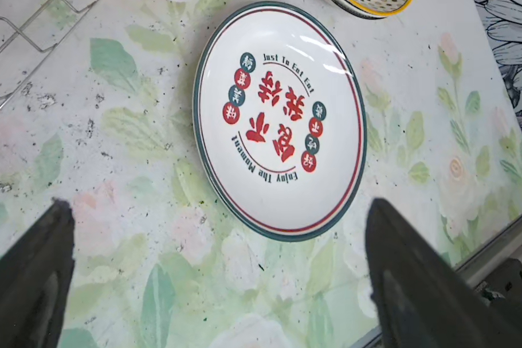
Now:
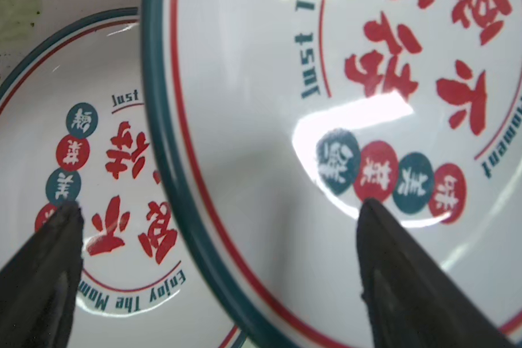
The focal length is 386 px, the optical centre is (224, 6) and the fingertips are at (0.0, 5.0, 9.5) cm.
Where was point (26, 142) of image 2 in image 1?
[220, 65]
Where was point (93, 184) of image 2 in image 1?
[251, 100]
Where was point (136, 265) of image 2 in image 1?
[270, 156]
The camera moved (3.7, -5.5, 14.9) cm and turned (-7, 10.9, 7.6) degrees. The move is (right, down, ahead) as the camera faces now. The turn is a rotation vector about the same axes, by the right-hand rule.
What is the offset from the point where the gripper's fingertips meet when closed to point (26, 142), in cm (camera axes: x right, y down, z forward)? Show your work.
Same point in image 1: (220, 65)
Lens distortion: small
Without the rotation = (220, 65) rotated by (7, -10.9, -7.6) degrees = (151, 23)
Parallax in x = 151 - 26 = 125 px
Pixels from centre = 151 - 224 = -73 px
Depth = (focal length × move right - pixels from centre × move ahead) / parallax = (386 × 3.7 - (-73) × 14.9) / 125 = (1428.2 - (-1087.7)) / 125 = 2515.9 / 125 = 20.1 cm
Right of the camera ≈ -10.3 cm
Down from the camera ≈ 6.7 cm
From the fingertips = (right, down, depth) - fingertips = (-10.3, 6.7, 20.1) - (0.0, 5.0, 9.5) = (-10.3, 1.7, 10.6) cm
If I closed now, would that point be between the fingertips? no
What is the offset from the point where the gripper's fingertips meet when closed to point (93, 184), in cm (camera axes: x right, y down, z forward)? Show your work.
Same point in image 1: (251, 100)
Lens distortion: small
Without the rotation = (251, 100) rotated by (7, -10.9, -7.6) degrees = (187, 52)
Parallax in y = 52 - 184 = -132 px
Pixels from centre = 52 - 6 = 46 px
Depth = (focal length × move down - pixels from centre × move ahead) / parallax = (386 × (-5.5) - 46 × 14.9) / (-132) = (-2123 - 685.4) / (-132) = -2808.4 / (-132) = 21.3 cm
Right of the camera ≈ -7.2 cm
Down from the camera ≈ 9.1 cm
From the fingertips = (right, down, depth) - fingertips = (-7.2, 9.1, 21.3) - (0.0, 5.0, 9.5) = (-7.2, 4.1, 11.8) cm
If I closed now, would that point be between the fingertips? no
